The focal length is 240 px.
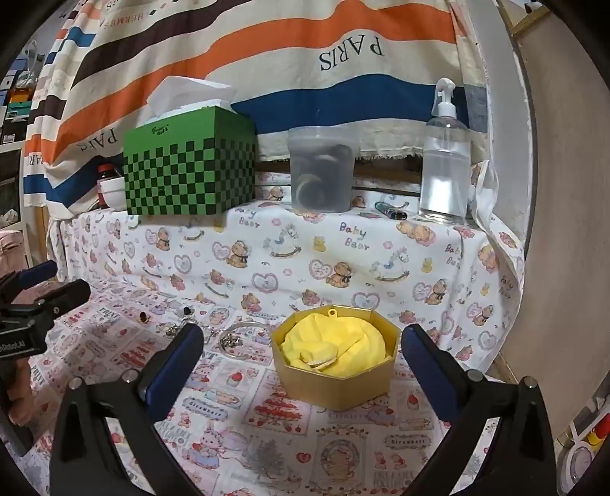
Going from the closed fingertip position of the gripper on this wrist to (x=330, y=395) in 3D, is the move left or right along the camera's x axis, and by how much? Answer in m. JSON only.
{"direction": "right", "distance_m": 0.020}

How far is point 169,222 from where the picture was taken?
0.297 meters

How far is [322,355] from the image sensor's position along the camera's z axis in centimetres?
20.5

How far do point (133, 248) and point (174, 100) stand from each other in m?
0.261

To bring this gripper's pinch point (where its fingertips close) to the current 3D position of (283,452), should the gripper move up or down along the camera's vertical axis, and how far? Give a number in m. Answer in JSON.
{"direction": "down", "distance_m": 0.109}

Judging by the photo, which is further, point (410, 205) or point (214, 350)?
point (410, 205)

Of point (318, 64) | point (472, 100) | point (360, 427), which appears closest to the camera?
point (360, 427)

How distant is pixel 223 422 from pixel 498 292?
0.363 metres

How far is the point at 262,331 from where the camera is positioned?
278mm

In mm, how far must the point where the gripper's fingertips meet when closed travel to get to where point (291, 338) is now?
113

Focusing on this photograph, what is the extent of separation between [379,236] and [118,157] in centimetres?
53.2

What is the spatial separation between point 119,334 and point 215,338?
5.50 inches

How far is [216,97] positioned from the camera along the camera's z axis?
260 mm

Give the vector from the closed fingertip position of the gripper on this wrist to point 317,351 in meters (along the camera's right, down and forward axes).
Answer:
(0.012, 0.054, 0.082)

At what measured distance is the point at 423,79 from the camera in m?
0.237

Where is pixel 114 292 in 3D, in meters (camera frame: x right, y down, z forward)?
(-0.345, 0.065, 0.320)

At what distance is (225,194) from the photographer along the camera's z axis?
27.6 cm

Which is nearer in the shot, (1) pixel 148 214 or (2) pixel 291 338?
(2) pixel 291 338

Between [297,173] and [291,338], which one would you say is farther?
[297,173]

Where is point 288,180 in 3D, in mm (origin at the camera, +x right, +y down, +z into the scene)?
(-23, -123, 360)

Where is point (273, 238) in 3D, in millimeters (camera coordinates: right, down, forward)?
(-37, -23, 281)

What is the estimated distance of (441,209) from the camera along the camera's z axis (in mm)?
274

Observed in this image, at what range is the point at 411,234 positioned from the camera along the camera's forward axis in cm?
24.3

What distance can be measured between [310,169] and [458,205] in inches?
8.02

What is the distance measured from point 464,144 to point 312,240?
0.245 meters

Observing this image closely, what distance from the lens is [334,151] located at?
0.250 meters

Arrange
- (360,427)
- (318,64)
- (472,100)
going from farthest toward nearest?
(318,64), (472,100), (360,427)
